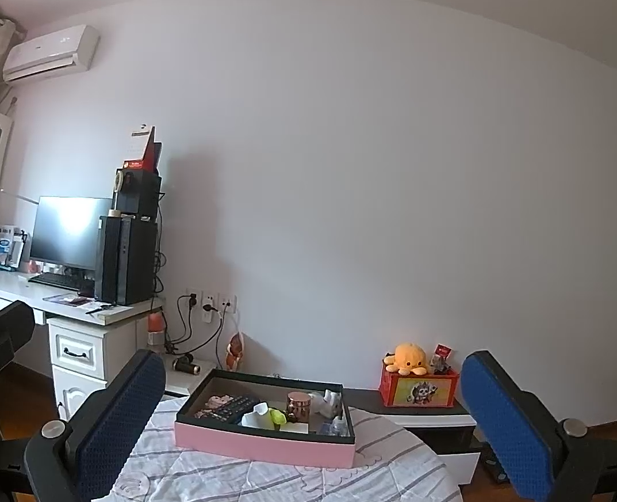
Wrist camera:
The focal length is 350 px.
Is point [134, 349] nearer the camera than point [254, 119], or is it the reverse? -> Point [134, 349] is closest.
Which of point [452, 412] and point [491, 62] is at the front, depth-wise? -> It looks like point [452, 412] is nearer.
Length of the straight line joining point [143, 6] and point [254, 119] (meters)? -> 1.25 m
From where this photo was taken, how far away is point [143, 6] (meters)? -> It's 1.72 m away.
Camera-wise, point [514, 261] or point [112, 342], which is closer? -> Point [112, 342] is closer.
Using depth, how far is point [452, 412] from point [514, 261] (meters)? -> Looks like 0.83 m.
